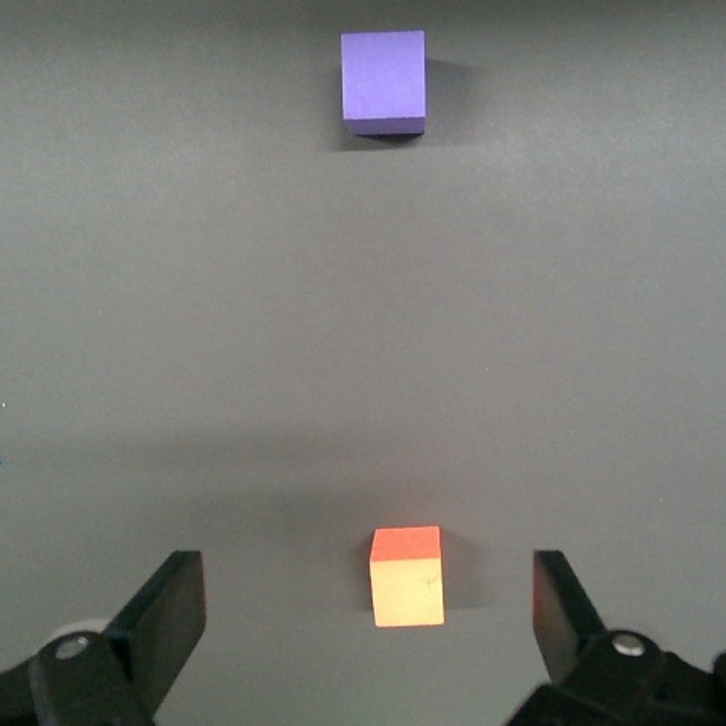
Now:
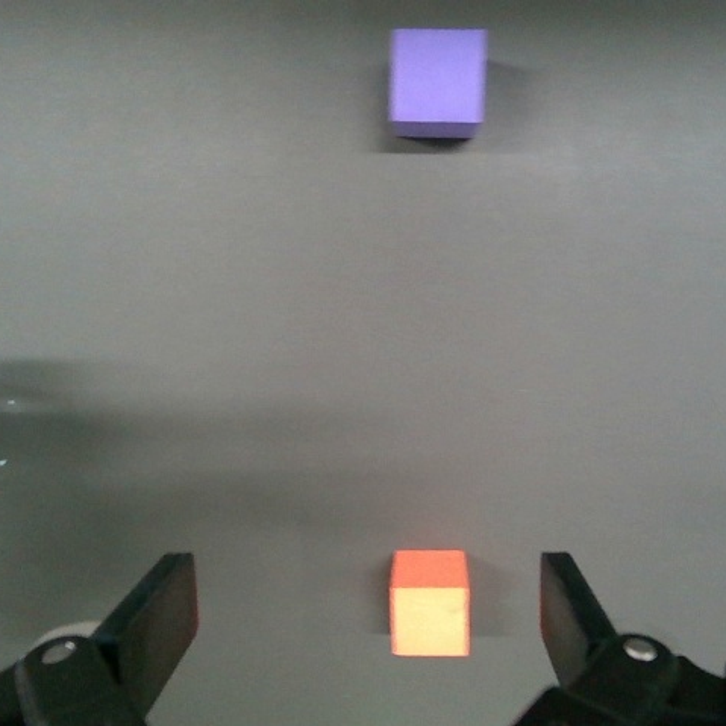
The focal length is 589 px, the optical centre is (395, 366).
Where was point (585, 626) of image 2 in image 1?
on the gripper
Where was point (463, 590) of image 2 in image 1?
[437, 561]
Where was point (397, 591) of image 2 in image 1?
[376, 566]
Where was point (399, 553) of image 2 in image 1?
[377, 532]
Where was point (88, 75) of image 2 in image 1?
[63, 91]
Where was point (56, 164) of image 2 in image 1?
[37, 176]
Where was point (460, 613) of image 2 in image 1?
[435, 583]
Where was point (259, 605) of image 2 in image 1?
[248, 588]
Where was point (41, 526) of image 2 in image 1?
[37, 522]
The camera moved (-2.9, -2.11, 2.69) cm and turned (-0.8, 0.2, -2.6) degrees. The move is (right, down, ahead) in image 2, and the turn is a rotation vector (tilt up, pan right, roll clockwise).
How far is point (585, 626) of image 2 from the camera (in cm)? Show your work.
In image 1: it moves with the camera, so can't triangulate
Depth by eye ≈ 11.4 cm
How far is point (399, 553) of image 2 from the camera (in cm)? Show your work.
In image 1: (377, 532)
Lens distortion: small
Corrected for the turn = (377, 532) rotated by (0.8, -0.2, 2.6) degrees = (368, 522)
Shift in x = 368 - 399 = -31 px
Pixels from centre = 368 - 395 = -27 px
Depth = (focal length · move right - pixels from centre · move ahead) / shift = (589 · (-2.9) - (-27) · 2.69) / (-31) = (-1708.1 - (-72.63)) / (-31) = -1635.47 / (-31) = 52.8 cm
